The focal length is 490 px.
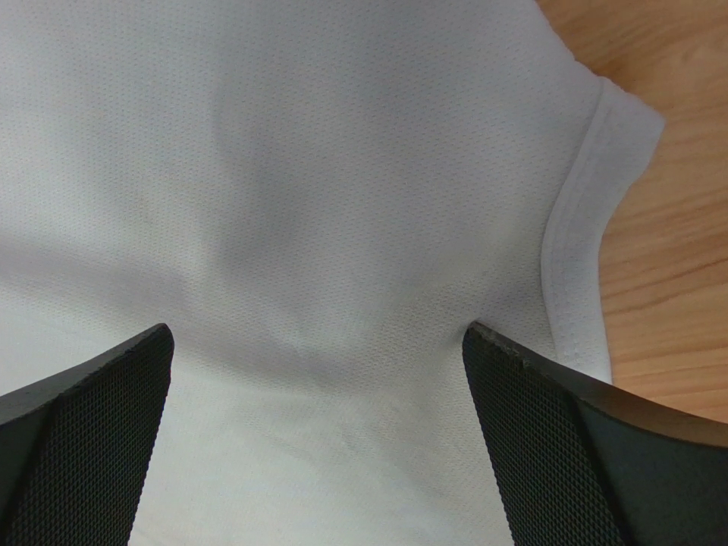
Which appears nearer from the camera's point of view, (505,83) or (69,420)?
(69,420)

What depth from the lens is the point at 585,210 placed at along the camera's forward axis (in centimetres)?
13.0

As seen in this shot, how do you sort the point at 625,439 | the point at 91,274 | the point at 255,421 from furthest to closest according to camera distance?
the point at 255,421 > the point at 91,274 > the point at 625,439

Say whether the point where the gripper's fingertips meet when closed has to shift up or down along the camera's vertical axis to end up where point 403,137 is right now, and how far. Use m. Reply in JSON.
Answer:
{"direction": "up", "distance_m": 0.052}

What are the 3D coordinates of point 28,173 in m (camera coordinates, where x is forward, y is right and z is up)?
(0.152, -0.111, 0.033)

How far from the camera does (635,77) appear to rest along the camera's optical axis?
113 mm

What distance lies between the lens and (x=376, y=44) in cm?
11.7

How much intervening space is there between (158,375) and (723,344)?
15.6cm

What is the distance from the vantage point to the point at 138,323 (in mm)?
178

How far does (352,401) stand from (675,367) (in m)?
0.101

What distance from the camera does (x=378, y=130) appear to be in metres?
0.128

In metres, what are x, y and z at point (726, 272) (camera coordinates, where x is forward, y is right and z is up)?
(0.132, 0.092, 0.000)

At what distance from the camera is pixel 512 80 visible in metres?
0.117

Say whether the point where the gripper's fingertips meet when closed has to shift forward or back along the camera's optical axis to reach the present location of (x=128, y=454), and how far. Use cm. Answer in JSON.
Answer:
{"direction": "back", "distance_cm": 3.9}

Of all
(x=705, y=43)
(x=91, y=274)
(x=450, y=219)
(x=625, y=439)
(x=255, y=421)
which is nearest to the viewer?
(x=625, y=439)

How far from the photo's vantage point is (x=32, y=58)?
0.433 feet

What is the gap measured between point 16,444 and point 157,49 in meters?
0.103

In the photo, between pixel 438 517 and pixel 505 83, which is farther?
pixel 438 517

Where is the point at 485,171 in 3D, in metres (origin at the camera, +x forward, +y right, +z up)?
(0.129, 0.031, 0.026)

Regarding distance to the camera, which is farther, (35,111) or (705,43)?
(35,111)

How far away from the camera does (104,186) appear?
0.150 m

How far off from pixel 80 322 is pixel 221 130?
10.5 centimetres

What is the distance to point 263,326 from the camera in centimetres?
16.8

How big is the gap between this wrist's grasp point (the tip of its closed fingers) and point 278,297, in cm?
2.1

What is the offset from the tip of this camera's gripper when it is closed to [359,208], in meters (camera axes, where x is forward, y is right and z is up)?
(-0.009, 0.012, 0.035)

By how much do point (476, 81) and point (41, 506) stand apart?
0.123 meters

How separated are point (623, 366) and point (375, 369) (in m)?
0.076
